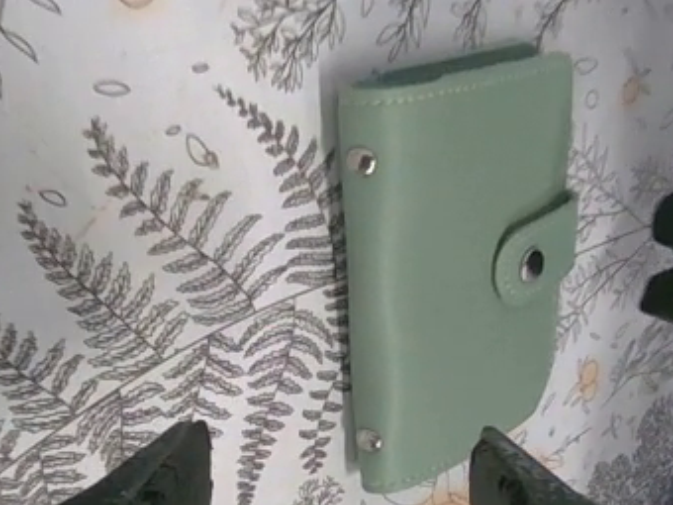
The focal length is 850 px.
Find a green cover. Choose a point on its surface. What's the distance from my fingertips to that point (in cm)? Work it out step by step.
Where the fingertips would meet: pixel (334, 441), depth ≈ 14.9 cm
Green cover: pixel (462, 204), depth ≈ 20.7 cm
Forward = object depth - fingertip depth = 20.7 - 14.9 = 5.8 cm
Right of the fingertips ≈ 3.0 cm
Down from the fingertips ≈ -5.0 cm
Straight-line distance = √(forward² + right² + down²) = √(5.8² + 3.0² + (-5.0)²) = 8.2 cm
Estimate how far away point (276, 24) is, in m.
0.176
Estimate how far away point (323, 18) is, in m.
0.184
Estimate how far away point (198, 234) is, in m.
0.177
